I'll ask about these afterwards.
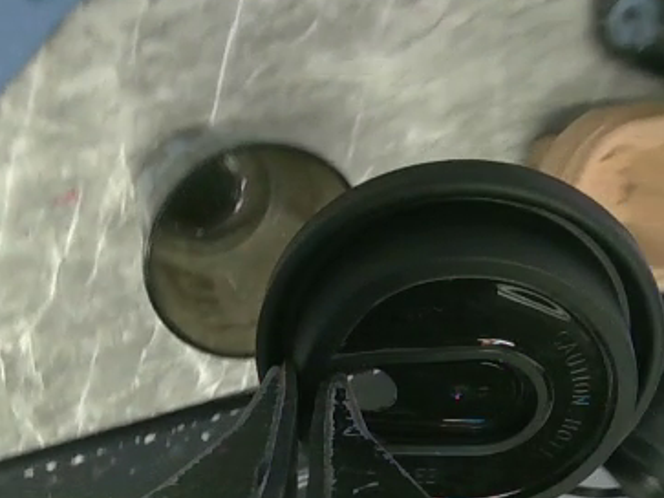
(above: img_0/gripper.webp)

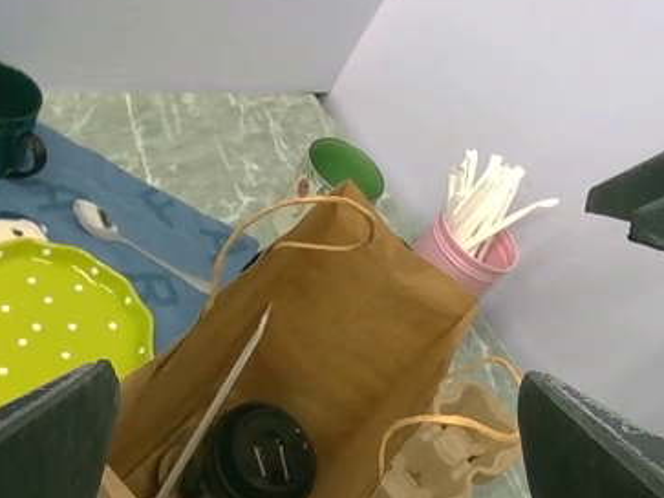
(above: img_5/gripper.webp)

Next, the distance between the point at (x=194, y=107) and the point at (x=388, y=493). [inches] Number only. 22.9
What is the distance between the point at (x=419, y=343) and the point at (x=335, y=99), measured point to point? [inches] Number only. 29.8
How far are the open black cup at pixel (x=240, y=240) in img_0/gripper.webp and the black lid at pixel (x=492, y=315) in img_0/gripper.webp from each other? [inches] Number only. 9.5
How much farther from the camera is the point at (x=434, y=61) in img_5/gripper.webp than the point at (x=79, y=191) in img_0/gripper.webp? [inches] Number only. 27.5
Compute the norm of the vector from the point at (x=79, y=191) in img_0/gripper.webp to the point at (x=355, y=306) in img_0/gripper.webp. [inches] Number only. 9.2
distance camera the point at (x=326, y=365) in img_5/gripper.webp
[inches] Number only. 21.6
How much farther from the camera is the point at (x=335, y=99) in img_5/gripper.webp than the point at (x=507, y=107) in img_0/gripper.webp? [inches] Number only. 30.3
